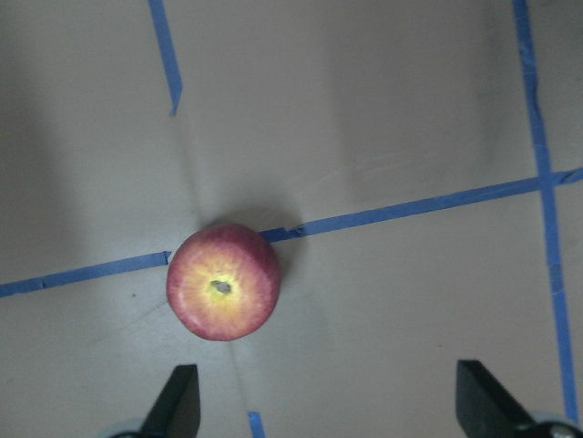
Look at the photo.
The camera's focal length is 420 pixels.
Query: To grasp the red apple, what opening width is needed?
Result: 6.8 cm
